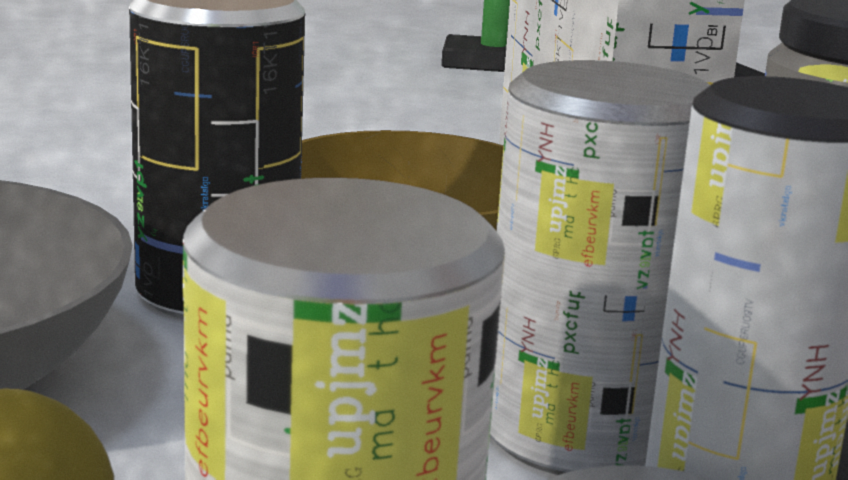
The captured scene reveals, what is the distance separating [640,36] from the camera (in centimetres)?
54.5

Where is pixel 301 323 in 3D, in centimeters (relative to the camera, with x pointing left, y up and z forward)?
(2.5, -1.7, 27.3)

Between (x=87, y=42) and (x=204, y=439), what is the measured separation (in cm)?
72.9

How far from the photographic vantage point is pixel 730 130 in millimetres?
329

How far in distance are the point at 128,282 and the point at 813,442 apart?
30.2 cm

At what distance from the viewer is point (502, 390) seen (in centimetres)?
42.0

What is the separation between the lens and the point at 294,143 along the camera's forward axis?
0.508 meters

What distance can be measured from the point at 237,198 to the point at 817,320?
0.150 m

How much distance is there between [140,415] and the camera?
0.440m

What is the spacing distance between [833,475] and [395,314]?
0.158 metres

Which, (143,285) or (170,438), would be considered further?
(143,285)

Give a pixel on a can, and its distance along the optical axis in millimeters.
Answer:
[207,119], 482 millimeters

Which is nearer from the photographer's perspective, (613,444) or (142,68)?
(613,444)

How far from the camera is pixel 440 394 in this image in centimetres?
28.7

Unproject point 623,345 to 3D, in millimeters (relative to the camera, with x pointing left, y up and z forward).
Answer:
(-60, -32, 397)

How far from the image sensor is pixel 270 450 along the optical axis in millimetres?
285

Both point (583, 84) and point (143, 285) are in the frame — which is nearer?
point (583, 84)

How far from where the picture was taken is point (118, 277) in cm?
42.9
